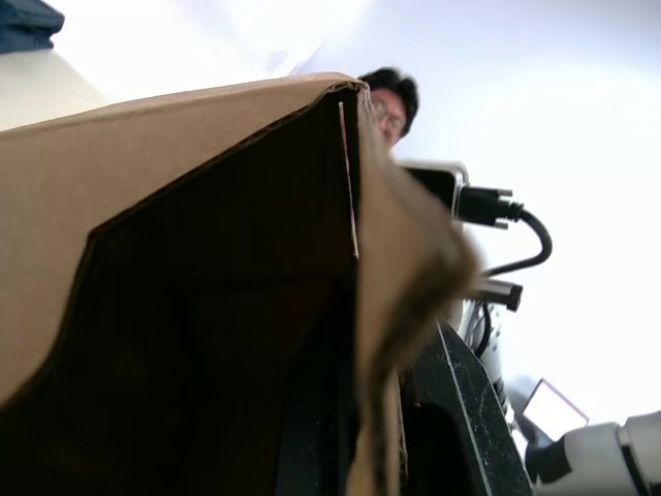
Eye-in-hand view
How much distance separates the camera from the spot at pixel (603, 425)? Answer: Approximately 0.329 metres
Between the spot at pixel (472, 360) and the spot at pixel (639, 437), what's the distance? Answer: Approximately 0.334 metres
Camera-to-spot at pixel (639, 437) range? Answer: Approximately 0.302 metres
